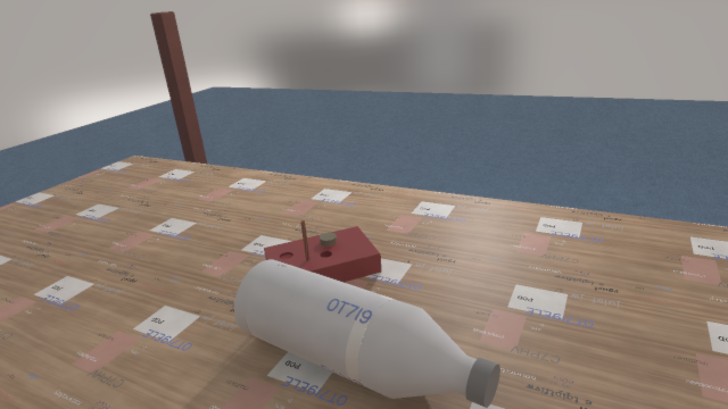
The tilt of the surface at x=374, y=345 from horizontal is 50 degrees.
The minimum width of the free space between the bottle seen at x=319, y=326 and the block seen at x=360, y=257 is 2.1 centimetres.
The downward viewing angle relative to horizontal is 24 degrees.
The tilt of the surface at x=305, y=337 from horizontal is 75 degrees.
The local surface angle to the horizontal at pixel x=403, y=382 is 89 degrees.
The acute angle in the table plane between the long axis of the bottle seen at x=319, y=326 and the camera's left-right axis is 34 degrees.
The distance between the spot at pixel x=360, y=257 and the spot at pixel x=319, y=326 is 15.8 centimetres.
